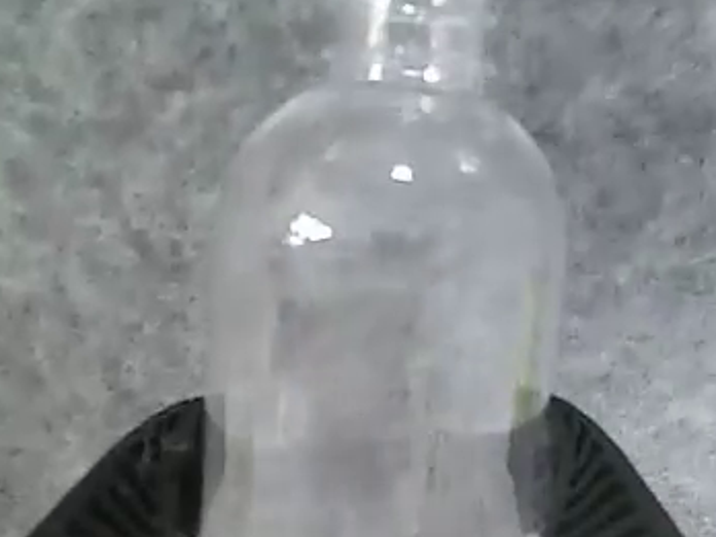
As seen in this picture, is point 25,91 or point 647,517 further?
point 25,91

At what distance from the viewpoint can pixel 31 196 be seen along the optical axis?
0.465ft

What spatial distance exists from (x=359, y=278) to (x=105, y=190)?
1.63 inches

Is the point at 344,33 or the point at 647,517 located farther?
the point at 344,33

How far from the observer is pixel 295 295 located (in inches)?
5.32

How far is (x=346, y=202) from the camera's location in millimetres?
133

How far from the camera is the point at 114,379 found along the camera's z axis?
0.150 meters

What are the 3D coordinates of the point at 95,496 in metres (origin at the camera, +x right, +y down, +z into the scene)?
(-0.029, 0.026, 0.106)

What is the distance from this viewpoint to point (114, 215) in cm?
14.4

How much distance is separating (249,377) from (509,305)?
4.0 cm

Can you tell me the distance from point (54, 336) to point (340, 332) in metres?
0.046

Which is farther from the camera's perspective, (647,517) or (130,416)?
(130,416)

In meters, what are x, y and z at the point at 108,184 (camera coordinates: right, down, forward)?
(-0.038, -0.013, 0.143)

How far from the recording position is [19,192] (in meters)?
0.141

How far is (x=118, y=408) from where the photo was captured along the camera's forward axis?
0.151 meters

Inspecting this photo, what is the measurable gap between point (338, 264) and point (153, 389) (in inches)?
1.57

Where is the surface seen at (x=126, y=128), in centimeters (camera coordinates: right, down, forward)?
(-3.4, -2.1, 14.1)

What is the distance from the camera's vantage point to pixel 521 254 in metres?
0.140

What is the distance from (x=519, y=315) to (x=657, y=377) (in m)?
0.036

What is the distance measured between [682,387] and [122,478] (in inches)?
3.93

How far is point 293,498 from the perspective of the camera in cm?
14.1
